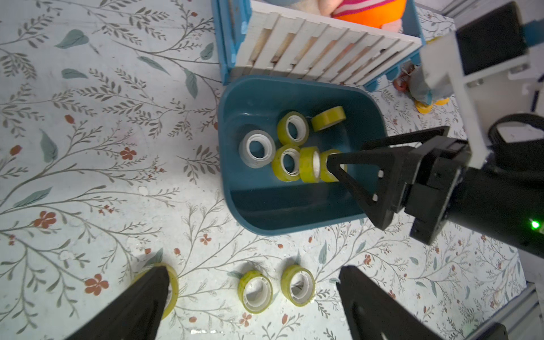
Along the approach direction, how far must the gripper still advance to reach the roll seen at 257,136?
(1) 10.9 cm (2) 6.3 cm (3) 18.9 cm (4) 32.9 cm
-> 3
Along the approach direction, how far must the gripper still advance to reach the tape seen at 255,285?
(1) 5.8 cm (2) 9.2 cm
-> 2
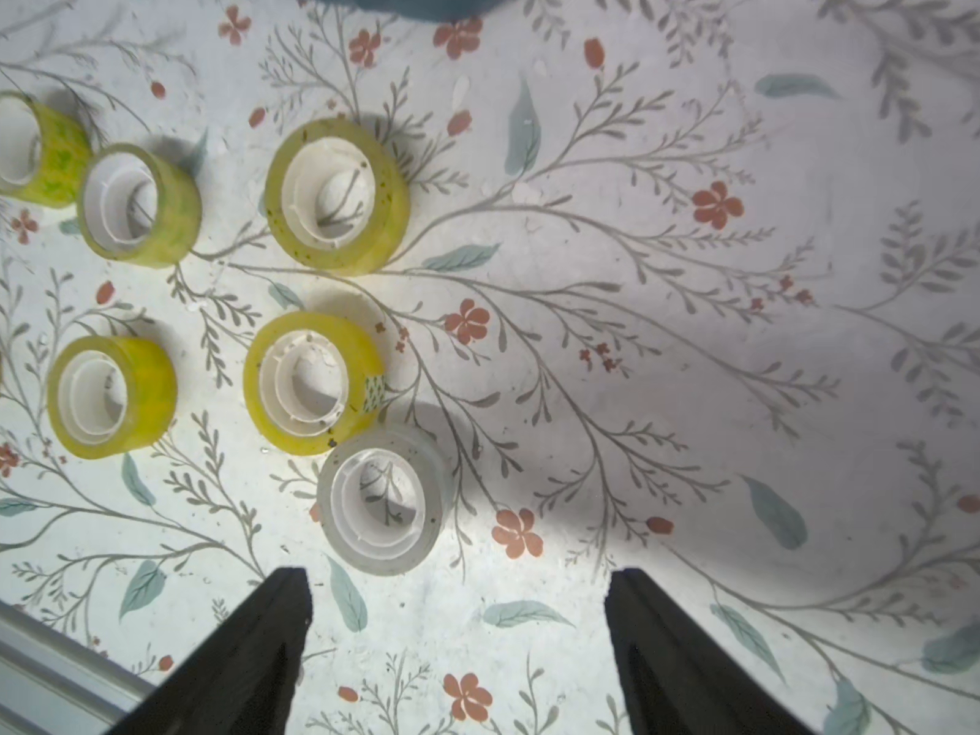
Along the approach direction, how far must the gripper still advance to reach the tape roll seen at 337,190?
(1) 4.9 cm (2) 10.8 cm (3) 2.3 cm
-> 2
